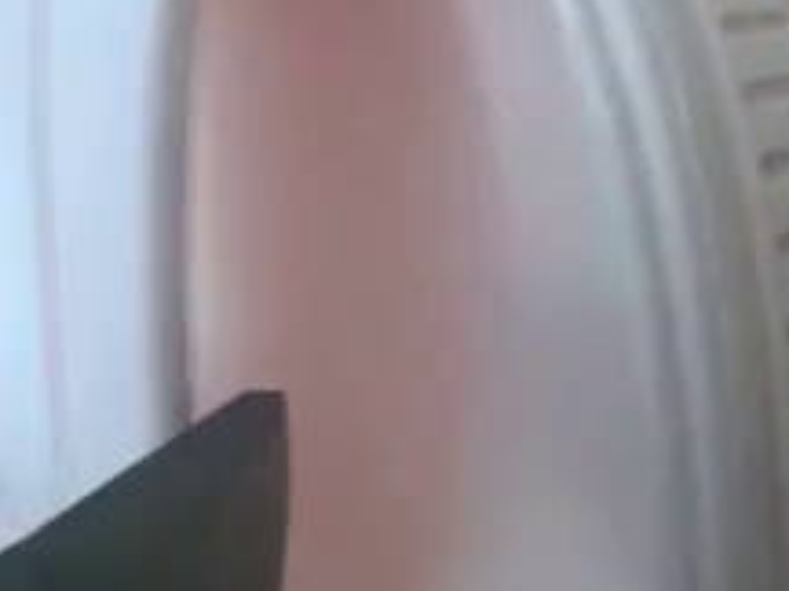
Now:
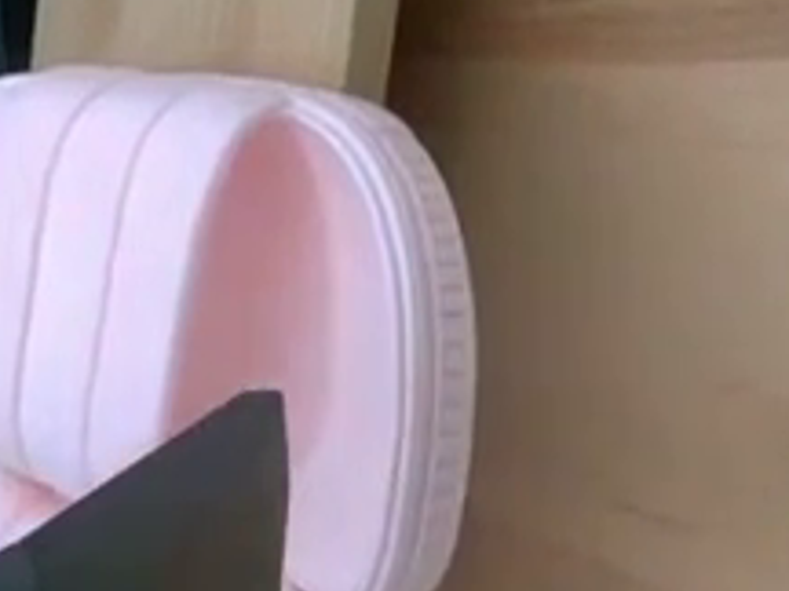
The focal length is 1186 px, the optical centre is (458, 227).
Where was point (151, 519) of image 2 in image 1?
on the gripper
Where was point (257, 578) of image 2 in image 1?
on the gripper
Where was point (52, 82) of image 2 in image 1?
out of view
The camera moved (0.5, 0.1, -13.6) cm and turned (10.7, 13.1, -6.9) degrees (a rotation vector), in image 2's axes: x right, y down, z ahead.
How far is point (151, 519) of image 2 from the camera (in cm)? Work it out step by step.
Match in image 1: it moves with the camera, so can't triangulate
Estimated depth: about 7.6 cm
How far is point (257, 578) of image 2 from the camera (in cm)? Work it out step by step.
Match in image 1: it moves with the camera, so can't triangulate
Estimated depth: about 9.2 cm
